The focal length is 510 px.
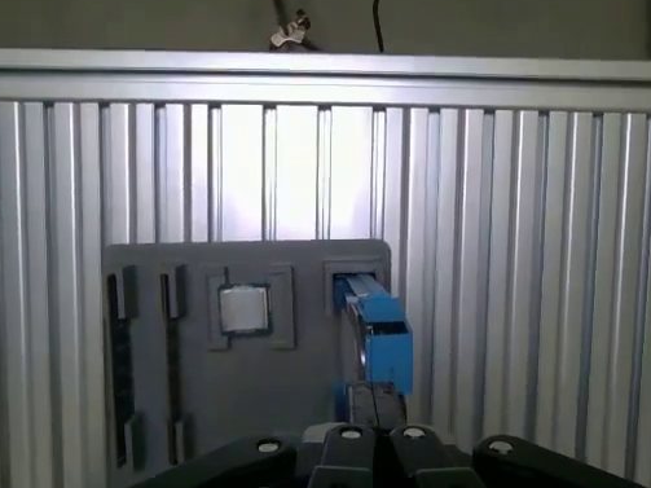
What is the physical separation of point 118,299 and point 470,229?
252 millimetres

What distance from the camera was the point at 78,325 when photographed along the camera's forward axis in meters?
0.38

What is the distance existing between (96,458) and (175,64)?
298 millimetres

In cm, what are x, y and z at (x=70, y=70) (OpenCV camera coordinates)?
(-18.2, -12.4, 36.7)

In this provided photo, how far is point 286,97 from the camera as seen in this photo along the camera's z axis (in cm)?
36.7

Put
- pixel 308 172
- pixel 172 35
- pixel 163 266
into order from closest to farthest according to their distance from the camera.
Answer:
pixel 163 266 < pixel 308 172 < pixel 172 35

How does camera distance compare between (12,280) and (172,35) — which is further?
(172,35)

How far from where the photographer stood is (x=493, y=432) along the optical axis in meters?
0.38

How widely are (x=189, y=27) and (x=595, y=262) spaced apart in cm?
90.9

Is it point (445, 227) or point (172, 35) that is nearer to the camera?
point (445, 227)

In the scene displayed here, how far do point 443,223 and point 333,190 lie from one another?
0.274 feet

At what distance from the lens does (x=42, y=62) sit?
0.37 m

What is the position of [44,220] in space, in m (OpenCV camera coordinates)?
(-0.204, -0.017, 0.373)

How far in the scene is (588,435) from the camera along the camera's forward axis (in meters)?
0.38

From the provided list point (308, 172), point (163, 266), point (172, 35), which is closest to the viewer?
point (163, 266)

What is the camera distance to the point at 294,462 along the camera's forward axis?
0.10 metres

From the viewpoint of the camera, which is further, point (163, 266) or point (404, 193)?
point (404, 193)

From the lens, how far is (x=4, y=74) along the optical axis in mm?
371

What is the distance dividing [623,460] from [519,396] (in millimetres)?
96

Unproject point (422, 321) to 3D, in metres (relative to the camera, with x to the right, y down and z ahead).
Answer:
(0.072, 0.058, 0.378)

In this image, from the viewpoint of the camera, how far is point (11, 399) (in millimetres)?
381

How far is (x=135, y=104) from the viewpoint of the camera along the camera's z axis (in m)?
0.37

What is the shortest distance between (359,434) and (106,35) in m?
1.10
